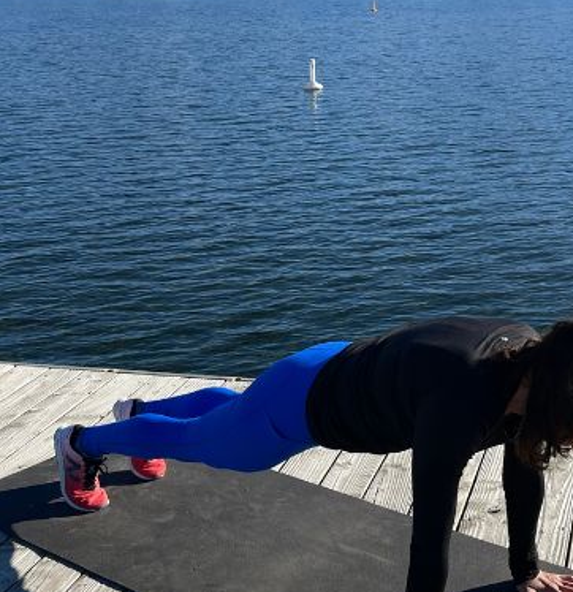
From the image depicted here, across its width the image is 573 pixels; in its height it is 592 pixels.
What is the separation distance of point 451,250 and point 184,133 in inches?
589

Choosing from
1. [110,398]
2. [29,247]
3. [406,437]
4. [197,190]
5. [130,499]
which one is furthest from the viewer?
[197,190]

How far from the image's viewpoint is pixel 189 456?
4.57 m

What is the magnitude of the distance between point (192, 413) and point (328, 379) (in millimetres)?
1162

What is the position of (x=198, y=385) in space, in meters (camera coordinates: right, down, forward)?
(-0.65, 0.67, 7.35)

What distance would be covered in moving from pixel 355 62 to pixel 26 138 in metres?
25.3

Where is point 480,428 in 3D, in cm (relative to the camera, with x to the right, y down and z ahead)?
(65, 45, 327)

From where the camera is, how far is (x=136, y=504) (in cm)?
548

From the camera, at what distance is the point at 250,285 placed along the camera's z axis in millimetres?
17611

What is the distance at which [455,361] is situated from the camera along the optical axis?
10.9ft

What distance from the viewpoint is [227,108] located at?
3693 centimetres

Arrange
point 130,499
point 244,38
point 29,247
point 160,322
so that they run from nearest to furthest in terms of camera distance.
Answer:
point 130,499 → point 160,322 → point 29,247 → point 244,38

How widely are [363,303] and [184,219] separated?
20.3 feet

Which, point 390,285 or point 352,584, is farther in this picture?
point 390,285

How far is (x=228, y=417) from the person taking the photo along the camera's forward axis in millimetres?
4274

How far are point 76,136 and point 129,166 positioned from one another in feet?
19.0

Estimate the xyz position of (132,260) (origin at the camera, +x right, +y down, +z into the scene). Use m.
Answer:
(-2.96, -0.69, 18.89)

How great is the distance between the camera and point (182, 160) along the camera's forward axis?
2726 cm

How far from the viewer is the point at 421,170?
25.4 meters

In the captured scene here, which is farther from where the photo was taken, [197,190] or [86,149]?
[86,149]

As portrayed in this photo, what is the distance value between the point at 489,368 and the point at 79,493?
2871mm

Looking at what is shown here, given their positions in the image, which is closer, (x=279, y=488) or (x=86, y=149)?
(x=279, y=488)

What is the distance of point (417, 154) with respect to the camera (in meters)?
27.4
